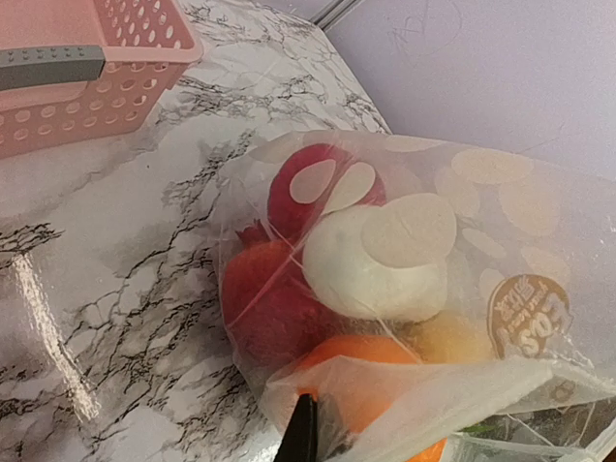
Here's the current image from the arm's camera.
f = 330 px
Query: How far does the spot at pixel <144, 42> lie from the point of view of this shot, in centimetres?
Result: 18.1 centimetres
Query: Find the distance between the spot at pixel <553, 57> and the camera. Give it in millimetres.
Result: 404 millimetres
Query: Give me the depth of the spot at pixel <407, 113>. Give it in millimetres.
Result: 590 millimetres
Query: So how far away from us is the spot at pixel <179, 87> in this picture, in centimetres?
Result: 25.3 centimetres
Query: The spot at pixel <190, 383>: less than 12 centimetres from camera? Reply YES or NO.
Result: NO
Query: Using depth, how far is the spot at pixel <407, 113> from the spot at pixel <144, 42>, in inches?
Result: 20.4 inches
